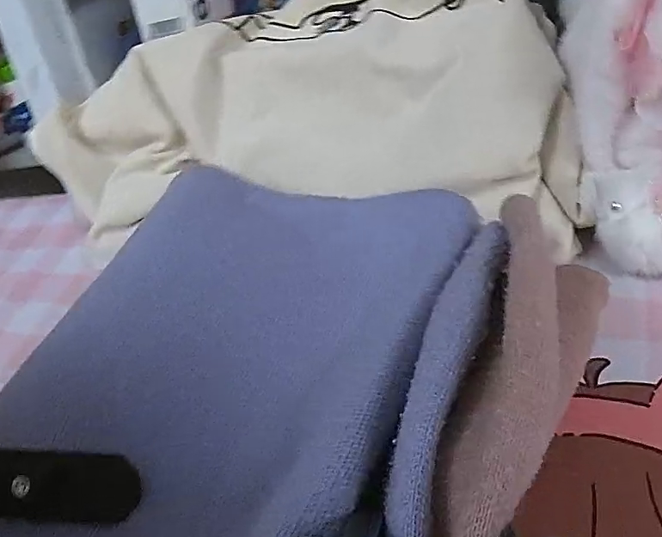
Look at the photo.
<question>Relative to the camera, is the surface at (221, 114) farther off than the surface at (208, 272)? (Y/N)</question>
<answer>Y</answer>
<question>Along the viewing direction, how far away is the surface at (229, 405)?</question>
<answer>Its depth is about 15.6 cm.</answer>
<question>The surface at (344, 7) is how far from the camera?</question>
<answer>I'd estimate 34.7 cm.</answer>
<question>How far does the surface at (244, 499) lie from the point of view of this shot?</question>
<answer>About 13.4 cm.</answer>
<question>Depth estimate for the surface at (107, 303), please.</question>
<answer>I'd say 19.5 cm.</answer>
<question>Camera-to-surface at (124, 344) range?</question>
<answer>Looks like 17.8 cm.</answer>
